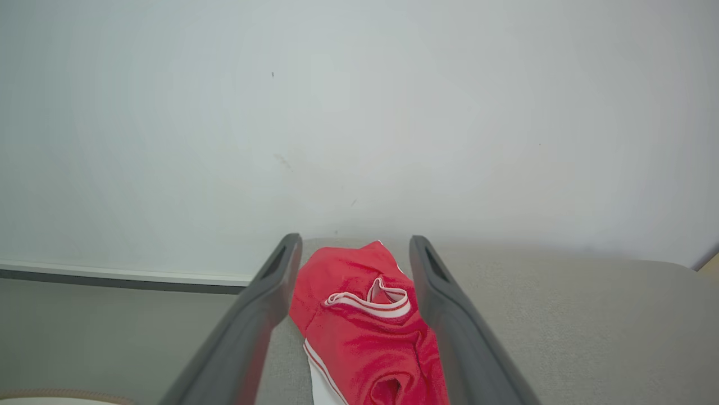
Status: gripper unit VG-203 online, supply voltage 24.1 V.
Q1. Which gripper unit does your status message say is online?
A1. The gripper unit online is VG-203.

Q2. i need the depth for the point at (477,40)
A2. 42.5 centimetres.

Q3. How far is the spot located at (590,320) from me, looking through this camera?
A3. 42.7 centimetres.

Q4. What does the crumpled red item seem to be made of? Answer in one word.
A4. Fabric

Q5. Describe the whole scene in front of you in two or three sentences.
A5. A crumpled red garment with white trim lies on a grey surface, between the two dark fingers of the gripper. Behind it is a plain, pale upright surface with a few small marks. Part of a rounded white object shows in the bottom left corner.

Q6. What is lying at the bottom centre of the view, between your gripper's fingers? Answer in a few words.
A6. A red and white garment

